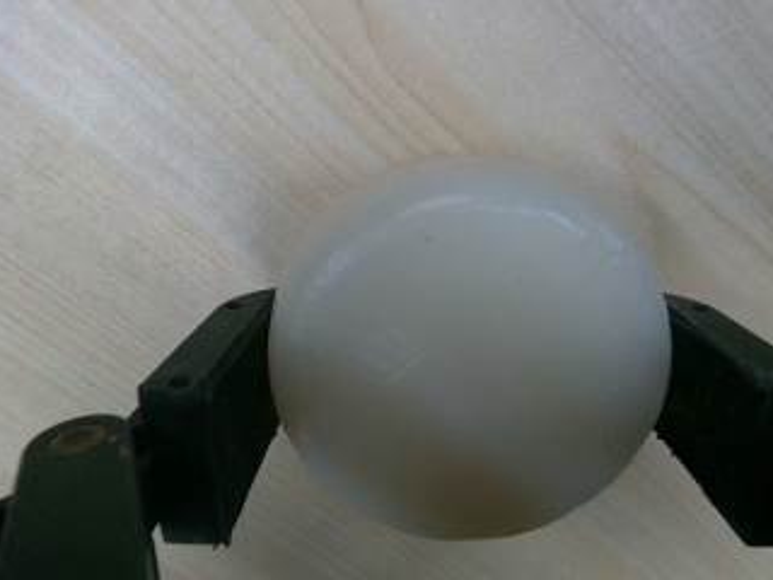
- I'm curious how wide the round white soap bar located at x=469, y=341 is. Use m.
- That'd be about 0.061 m.
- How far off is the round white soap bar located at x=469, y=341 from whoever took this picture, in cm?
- Somewhere near 7.4 cm.
